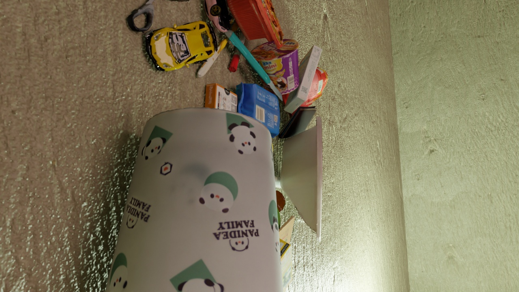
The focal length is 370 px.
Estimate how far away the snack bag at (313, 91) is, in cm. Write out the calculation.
Edges: (284, 103), (325, 70)
True size: about 14.2 cm
Apparent size = sqrt((325 - 284)^2 + (103 - 70)^2) = 53 px
Distance from the camera = focal length * true size / apparent size = 370 * 14.2 / 53 = 99.1 cm
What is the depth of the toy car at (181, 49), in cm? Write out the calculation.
Edges: (147, 53), (216, 37)
True size: about 11.6 cm
Apparent size = sqrt((216 - 147)^2 + (53 - 37)^2) = 71 px
Distance from the camera = focal length * true size / apparent size = 370 * 11.6 / 71 = 60.5 cm
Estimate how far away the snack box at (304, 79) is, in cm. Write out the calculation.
Edges: (315, 45), (291, 113)
True size: about 17.8 cm
Apparent size = sqrt((315 - 291)^2 + (113 - 45)^2) = 72 px
Distance from the camera = focal length * true size / apparent size = 370 * 17.8 / 72 = 91.5 cm
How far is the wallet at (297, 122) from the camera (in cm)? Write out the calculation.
Edges: (278, 137), (315, 106)
True size: about 12.5 cm
Apparent size = sqrt((315 - 278)^2 + (137 - 106)^2) = 48 px
Distance from the camera = focal length * true size / apparent size = 370 * 12.5 / 48 = 96.4 cm
